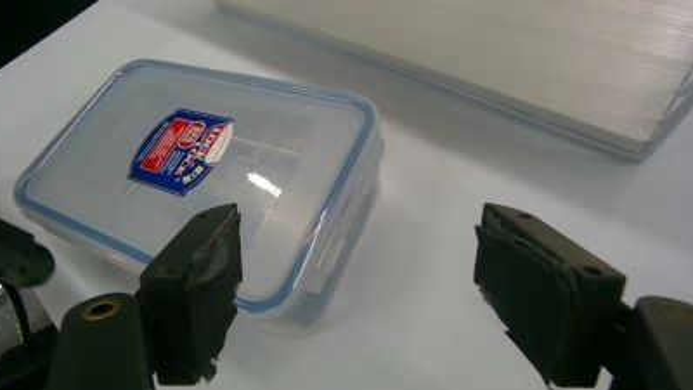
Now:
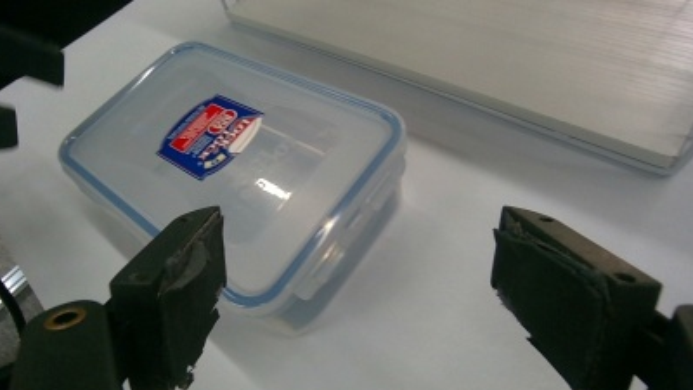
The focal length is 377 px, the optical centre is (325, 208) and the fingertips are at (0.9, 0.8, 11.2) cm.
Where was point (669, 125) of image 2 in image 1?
[643, 111]
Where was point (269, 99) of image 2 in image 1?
[235, 105]
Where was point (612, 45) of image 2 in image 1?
[593, 30]
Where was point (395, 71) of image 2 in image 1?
[375, 58]
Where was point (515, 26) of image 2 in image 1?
[499, 12]
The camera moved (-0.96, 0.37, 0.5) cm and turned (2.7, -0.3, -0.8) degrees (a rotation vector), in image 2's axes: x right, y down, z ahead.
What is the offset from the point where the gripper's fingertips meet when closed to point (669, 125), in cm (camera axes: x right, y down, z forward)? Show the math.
Same point in image 1: (643, 111)
Lens distortion: small
Without the rotation = (643, 111) rotated by (-2.7, 0.3, 0.8) degrees = (644, 134)
Disparity in x = 644 - 669 = -25 px
Pixels from centre = 644 - 325 = 319 px
Depth = (focal length × move right - pixels from centre × move ahead) / disparity = (377 × (-0.96) - 319 × 0.5) / (-25) = (-361.92 - 159.5) / (-25) = -521.42 / (-25) = 20.9 cm
Right of the camera ≈ 19.2 cm
Down from the camera ≈ -4.7 cm
Offset = (right, down, depth) - fingertips = (19.2, -4.7, 20.9) - (0.9, 0.8, 11.2) = (18.3, -5.5, 9.7) cm
Between the fingers? no
